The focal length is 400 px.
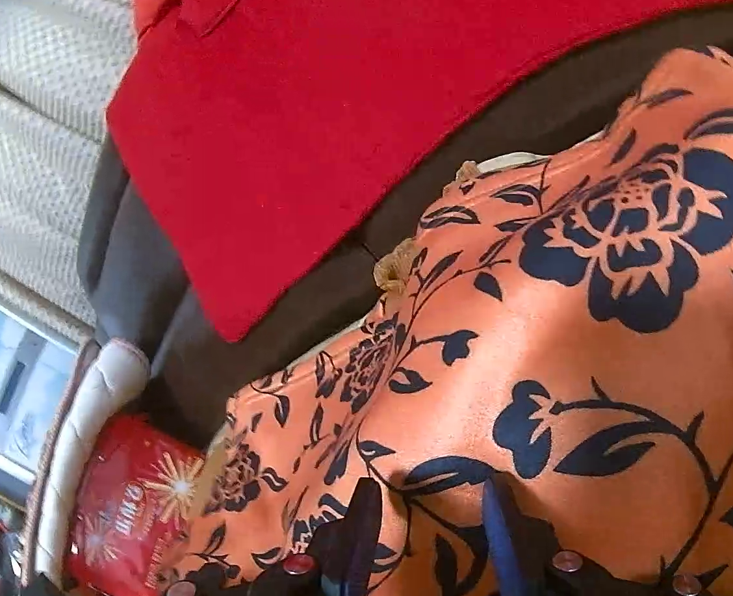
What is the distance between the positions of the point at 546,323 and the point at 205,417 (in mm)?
597

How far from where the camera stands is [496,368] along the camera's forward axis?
11.6 cm

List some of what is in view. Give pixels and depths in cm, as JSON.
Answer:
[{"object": "orange floral garment", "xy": [651, 379], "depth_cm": 8.7}, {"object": "red printed bag", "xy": [131, 509], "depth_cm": 45.6}]

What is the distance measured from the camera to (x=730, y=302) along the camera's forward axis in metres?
0.075

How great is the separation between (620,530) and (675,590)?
2.5 cm

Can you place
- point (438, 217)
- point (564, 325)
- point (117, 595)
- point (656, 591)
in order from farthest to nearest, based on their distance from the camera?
1. point (117, 595)
2. point (438, 217)
3. point (564, 325)
4. point (656, 591)

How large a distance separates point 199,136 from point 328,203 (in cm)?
20.1

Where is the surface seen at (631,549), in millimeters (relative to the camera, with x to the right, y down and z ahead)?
(66, 61, 69)

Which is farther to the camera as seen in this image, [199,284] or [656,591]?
[199,284]

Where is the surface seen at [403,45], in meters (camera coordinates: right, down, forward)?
(0.021, -0.213, 0.285)

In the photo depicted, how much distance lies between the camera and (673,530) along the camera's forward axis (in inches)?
2.56

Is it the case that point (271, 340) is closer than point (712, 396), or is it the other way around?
point (712, 396)

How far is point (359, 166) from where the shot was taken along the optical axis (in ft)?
1.123

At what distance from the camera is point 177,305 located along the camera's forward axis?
1.815ft

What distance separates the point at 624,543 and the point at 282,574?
0.279 feet

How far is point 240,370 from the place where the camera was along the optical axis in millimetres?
503

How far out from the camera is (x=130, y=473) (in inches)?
19.06

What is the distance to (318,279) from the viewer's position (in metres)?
0.405
